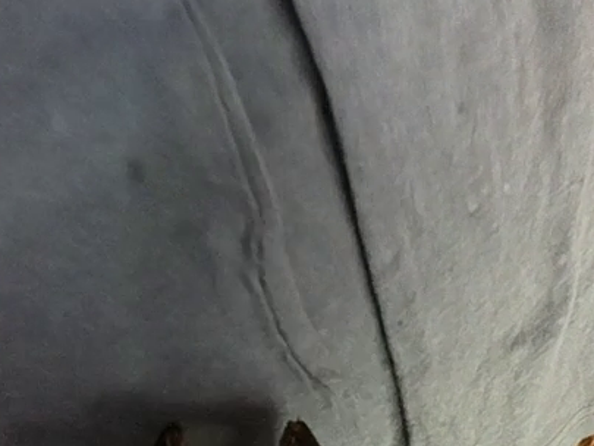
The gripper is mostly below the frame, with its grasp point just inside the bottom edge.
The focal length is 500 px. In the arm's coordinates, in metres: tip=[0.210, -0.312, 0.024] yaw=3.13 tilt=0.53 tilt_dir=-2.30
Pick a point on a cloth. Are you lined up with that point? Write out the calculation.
Cloth: pixel (217, 128)
Where the gripper would land: (220, 425)
Error right in the picture ≈ 0.000 m
Error up in the picture ≈ 0.063 m
Picture right, in the arm's axes = (cos(yaw), sin(yaw)) = (cos(3.13), sin(3.13)) = (-1.000, 0.012)
Picture up, in the arm's axes = (-sin(yaw), cos(yaw)) = (-0.012, -1.000)
Move = error right · picture right + error up · picture up = 0.000 · (-1.000, 0.012) + 0.063 · (-0.012, -1.000) = (-0.001, -0.063) m
New position = tip + move = (0.210, -0.312) + (-0.001, -0.063) = (0.209, -0.375) m
Length of the move = √((-0.001)² + (-0.063)²) = 0.063 m
Lined up (within 0.02 m)? 0.063 ≥ 0.02, so no
